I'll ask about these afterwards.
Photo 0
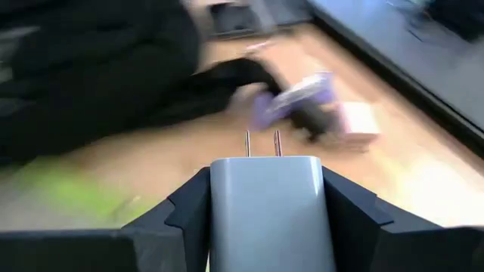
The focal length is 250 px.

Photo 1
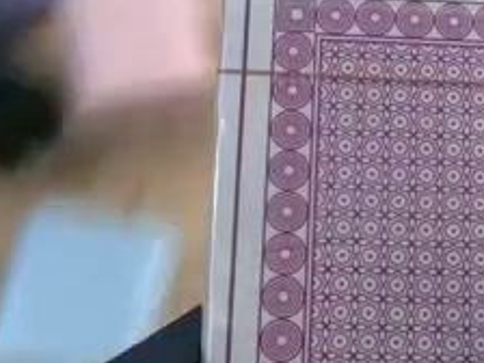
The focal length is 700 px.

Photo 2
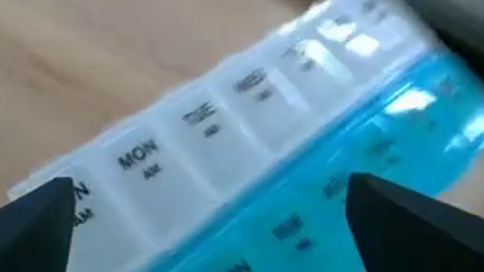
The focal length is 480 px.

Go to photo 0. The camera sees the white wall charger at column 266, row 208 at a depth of 0.079 m.
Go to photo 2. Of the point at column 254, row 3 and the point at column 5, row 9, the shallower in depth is the point at column 5, row 9.
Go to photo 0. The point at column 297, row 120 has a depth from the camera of 0.269 m.
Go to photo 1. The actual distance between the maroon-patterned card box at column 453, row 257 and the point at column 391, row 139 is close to 0.018 m.
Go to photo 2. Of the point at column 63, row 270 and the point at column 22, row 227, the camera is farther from the point at column 63, row 270.
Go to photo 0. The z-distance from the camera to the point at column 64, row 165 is 0.227 m.
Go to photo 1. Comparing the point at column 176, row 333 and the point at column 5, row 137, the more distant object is the point at column 5, row 137.
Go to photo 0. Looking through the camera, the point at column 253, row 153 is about 0.260 m away.
